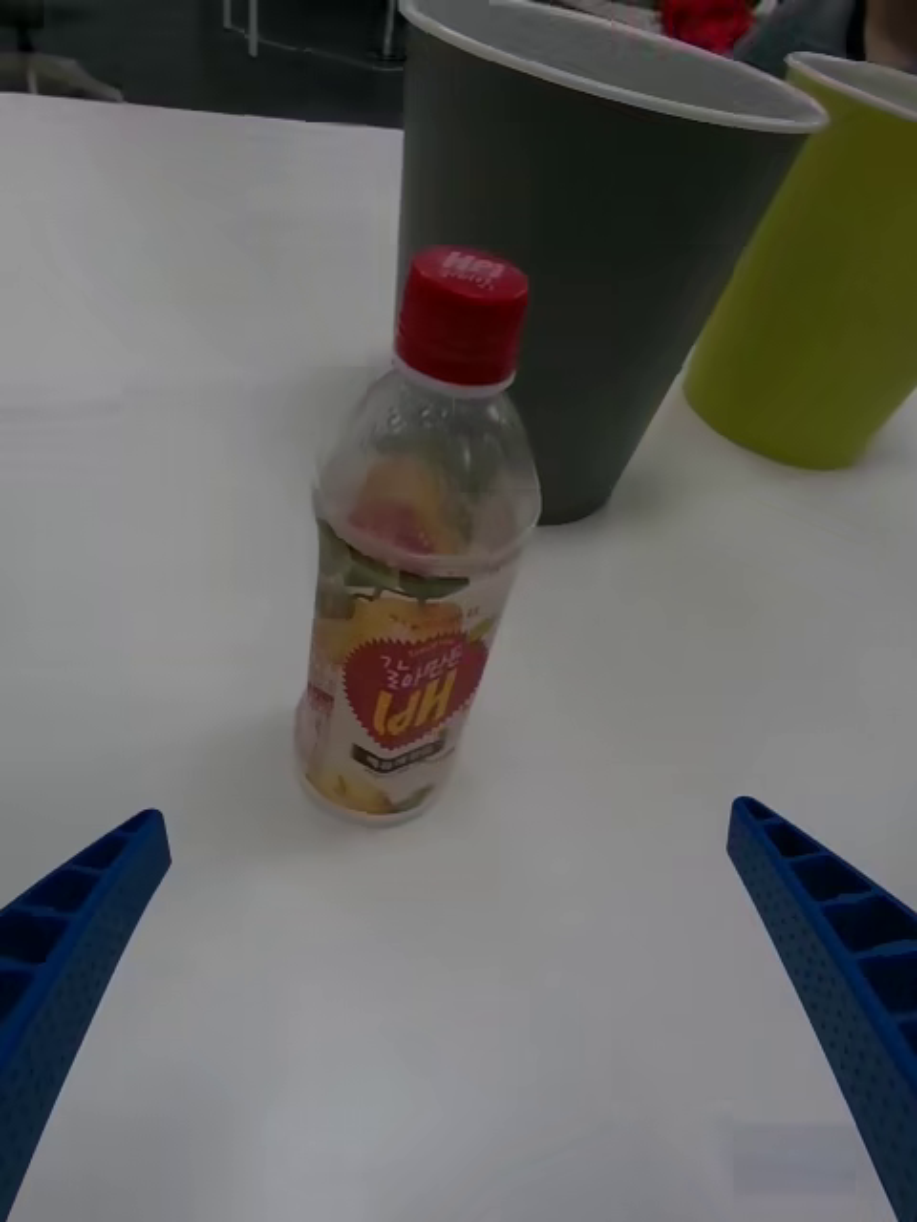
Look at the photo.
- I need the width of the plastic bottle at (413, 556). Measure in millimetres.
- It's about 64 millimetres across.
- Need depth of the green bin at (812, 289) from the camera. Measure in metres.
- It's 0.493 metres away.
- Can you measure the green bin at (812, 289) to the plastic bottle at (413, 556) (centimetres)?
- Approximately 43.0 centimetres.
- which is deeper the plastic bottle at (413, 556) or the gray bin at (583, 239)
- It would be the gray bin.
